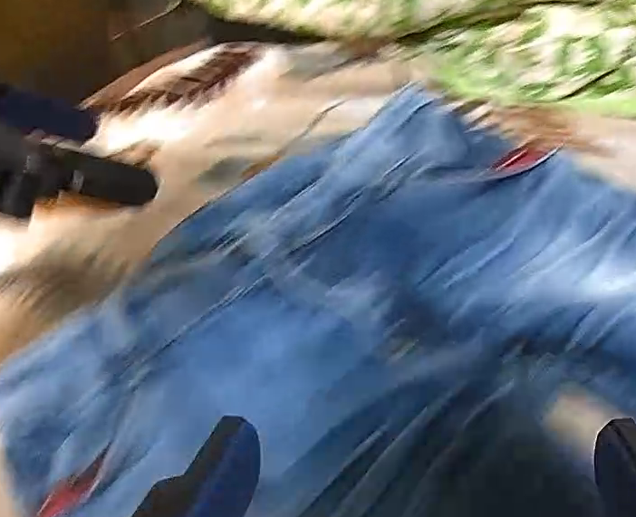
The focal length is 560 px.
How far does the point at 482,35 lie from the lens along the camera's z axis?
0.43m

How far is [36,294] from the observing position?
37.3 centimetres

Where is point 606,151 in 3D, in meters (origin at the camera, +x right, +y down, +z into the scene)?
(0.199, -0.077, 0.347)

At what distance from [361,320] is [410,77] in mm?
277

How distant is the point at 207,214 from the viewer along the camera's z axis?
1.043 feet

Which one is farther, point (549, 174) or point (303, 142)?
point (303, 142)

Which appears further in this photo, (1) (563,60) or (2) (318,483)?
(1) (563,60)

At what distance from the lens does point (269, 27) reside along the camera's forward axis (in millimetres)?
575

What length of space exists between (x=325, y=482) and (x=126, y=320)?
13.8 cm

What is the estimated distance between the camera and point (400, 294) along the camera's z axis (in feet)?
0.84

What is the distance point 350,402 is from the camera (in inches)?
8.81

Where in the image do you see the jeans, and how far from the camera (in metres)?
[412, 287], 0.256 metres

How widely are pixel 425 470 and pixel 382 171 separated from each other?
0.18 m

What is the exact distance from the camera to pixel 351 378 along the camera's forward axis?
0.23 m

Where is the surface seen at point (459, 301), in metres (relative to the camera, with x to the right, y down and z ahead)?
(0.063, 0.019, 0.241)

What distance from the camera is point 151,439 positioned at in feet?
0.74

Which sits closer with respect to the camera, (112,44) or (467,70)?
(467,70)

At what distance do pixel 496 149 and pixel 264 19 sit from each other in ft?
1.19
